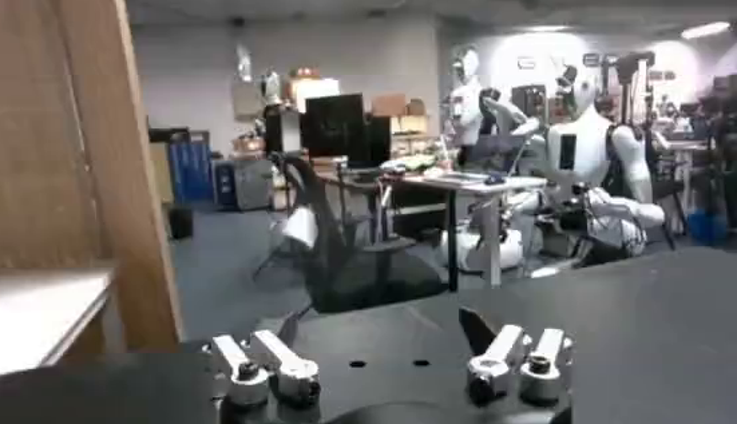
Q: distance between the spot at (444,276) and the spot at (661,218)? Answer in feet. approximately 5.2 ft
What distance is the spot at (59,19) from the camera at? Answer in feet. approximately 3.8 ft
Based on this photo, what's the distance between the spot at (487,309) and the spot at (229,35)? Answer in feet. approximately 22.0 ft
